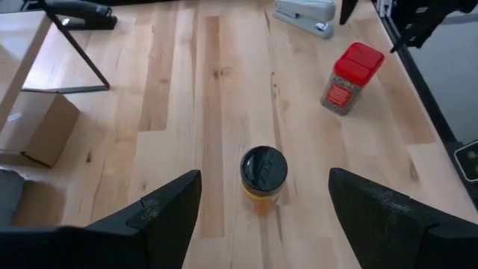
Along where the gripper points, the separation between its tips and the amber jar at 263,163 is 10.8 cm.
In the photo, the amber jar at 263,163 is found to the right of the gripper.
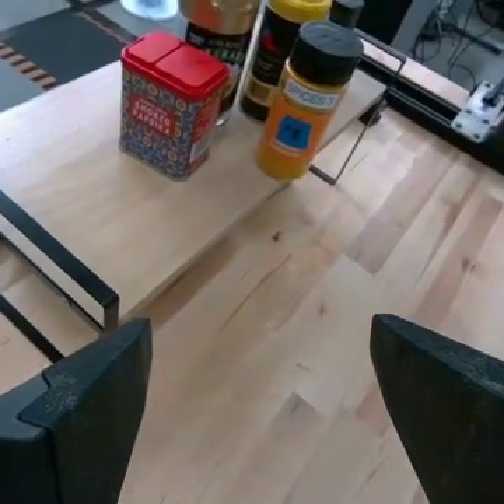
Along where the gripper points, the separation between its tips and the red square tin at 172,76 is 21.2 cm.
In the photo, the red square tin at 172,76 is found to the left of the gripper.
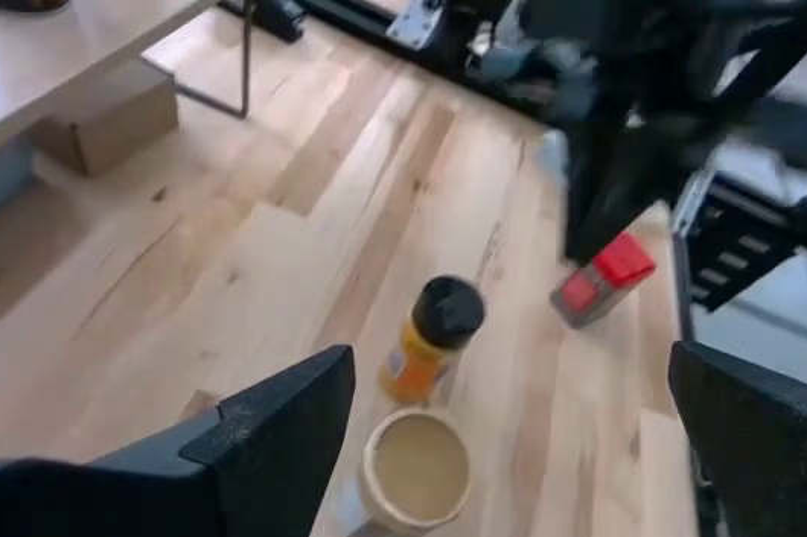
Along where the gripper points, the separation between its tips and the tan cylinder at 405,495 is 9.2 cm.
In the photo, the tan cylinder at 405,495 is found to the left of the gripper.
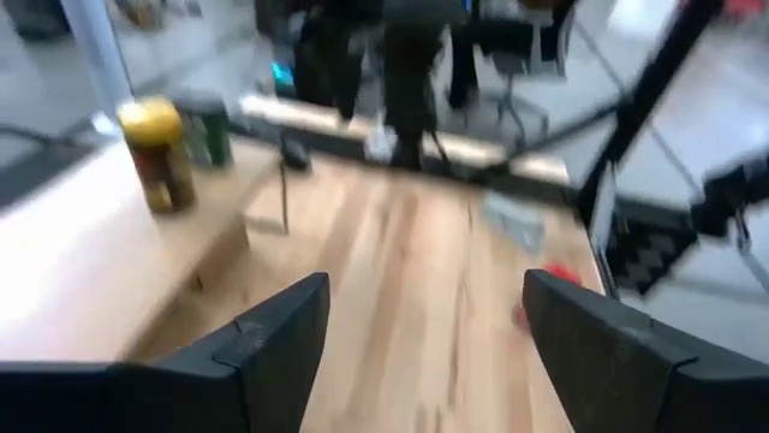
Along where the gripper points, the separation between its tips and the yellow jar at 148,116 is 25.9 cm.
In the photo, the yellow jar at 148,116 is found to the left of the gripper.
